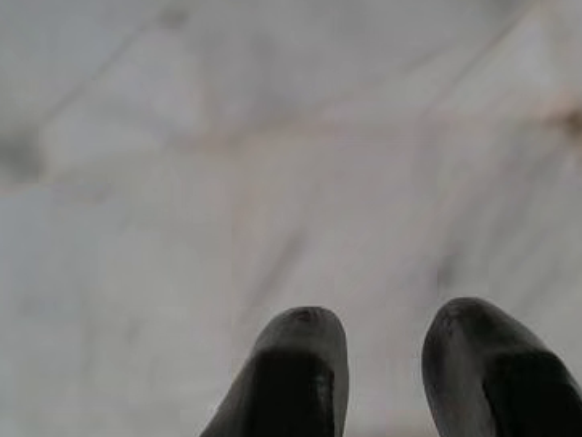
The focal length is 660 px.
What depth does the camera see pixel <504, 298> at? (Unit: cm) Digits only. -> 60.7
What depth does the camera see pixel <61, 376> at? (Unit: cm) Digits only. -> 67.1
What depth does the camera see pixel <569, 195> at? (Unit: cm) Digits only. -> 64.7
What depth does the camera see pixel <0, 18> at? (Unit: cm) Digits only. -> 82.4
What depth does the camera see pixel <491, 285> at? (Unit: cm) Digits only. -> 61.4
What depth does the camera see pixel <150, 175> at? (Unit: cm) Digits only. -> 74.8
